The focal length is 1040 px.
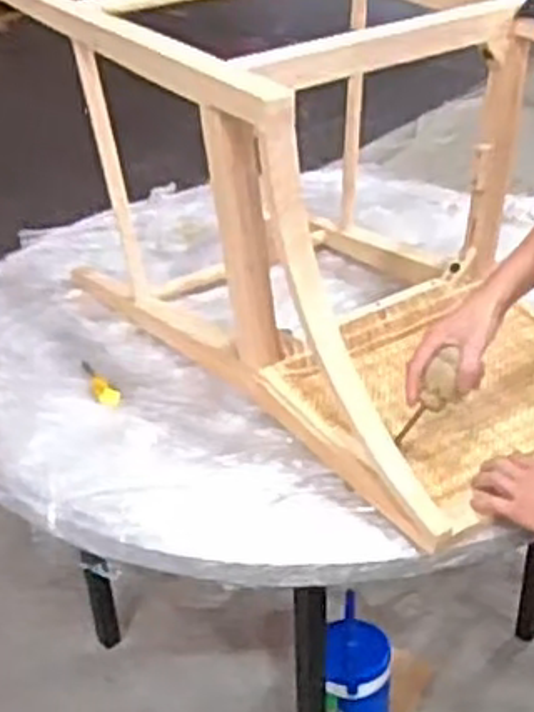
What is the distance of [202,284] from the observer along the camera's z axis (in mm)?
1809

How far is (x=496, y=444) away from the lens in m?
1.331

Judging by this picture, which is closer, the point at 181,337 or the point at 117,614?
the point at 181,337

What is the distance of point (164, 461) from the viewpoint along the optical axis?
1.378 m

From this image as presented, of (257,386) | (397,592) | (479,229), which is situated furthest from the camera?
(397,592)

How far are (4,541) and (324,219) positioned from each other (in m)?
1.230

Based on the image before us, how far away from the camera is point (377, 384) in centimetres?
141.0

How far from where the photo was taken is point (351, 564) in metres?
1.255

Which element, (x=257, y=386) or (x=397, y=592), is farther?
(x=397, y=592)

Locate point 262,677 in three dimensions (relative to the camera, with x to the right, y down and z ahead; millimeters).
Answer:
(-10, 641, 2003)

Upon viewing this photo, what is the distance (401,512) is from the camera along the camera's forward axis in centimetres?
124.1

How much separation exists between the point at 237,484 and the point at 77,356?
41.4 cm

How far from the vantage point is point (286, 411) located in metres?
1.393

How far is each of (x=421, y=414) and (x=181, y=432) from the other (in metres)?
0.333

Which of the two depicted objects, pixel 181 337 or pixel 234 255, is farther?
pixel 181 337

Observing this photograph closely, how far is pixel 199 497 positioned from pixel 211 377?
0.882 ft

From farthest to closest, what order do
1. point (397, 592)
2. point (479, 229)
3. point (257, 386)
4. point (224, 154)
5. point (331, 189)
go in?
point (397, 592), point (331, 189), point (479, 229), point (257, 386), point (224, 154)

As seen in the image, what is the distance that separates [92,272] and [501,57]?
78.7cm

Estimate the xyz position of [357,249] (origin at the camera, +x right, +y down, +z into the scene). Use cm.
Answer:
(16.0, -18.2, 184.0)

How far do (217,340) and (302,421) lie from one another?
0.304 meters

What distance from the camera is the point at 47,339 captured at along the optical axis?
1671mm

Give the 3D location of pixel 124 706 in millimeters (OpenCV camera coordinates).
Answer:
(-292, 711, 2047)

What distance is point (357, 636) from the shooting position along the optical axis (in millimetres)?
1688
